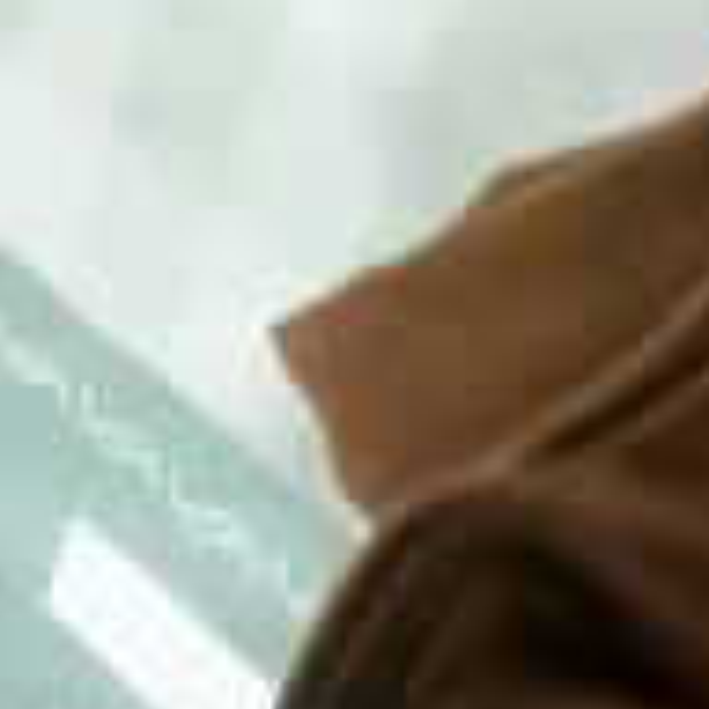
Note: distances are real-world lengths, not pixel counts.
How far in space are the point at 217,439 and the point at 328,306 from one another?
53mm

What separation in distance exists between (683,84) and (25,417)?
18.9 centimetres

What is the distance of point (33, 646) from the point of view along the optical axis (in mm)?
403

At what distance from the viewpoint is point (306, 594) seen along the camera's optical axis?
0.34 m

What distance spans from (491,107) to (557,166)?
0.02 m

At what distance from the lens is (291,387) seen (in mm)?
338

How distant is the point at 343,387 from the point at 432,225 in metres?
0.03

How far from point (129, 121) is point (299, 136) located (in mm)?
52

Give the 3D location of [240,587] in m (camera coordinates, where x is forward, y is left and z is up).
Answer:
(0.353, 0.024, -0.049)

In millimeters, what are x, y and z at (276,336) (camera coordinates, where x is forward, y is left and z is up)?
(329, 15, 4)

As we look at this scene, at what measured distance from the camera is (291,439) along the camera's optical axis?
340 millimetres

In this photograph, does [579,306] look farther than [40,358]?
No

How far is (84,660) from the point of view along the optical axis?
0.39 meters

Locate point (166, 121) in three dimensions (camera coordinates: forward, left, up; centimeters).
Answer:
(36.2, 4.0, 4.9)

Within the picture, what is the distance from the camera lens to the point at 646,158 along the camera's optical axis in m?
0.27

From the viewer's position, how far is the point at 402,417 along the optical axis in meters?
0.30

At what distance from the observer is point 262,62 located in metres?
0.34

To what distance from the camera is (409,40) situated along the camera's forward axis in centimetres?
31.5

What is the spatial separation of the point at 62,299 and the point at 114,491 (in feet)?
0.15
